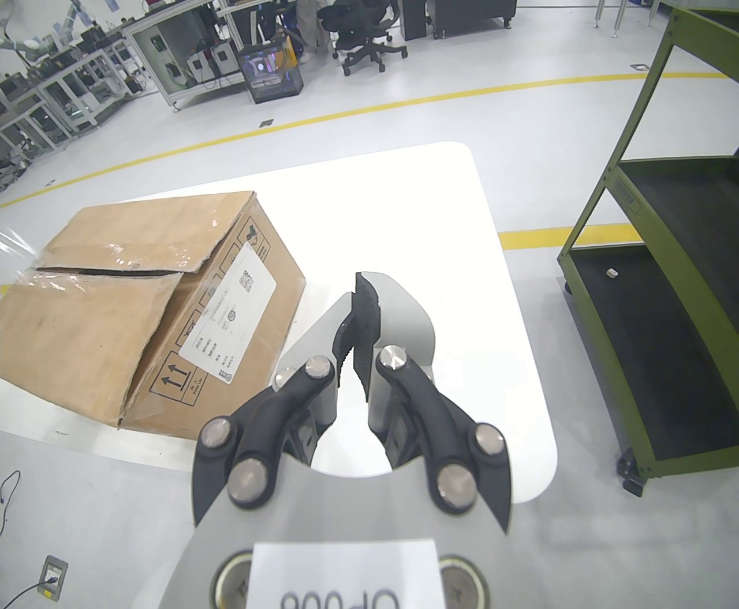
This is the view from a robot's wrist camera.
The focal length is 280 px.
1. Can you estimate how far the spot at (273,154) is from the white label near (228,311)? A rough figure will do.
2054 mm.
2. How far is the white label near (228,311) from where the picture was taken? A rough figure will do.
282 mm.
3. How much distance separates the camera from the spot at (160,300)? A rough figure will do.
228 mm.
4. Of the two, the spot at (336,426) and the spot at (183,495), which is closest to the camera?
The spot at (336,426).
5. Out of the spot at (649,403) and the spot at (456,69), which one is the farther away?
The spot at (456,69).
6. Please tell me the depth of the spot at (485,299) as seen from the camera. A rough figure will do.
342 mm.
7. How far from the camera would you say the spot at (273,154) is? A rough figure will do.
1989 mm.
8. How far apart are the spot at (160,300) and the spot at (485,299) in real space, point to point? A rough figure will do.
345 mm.
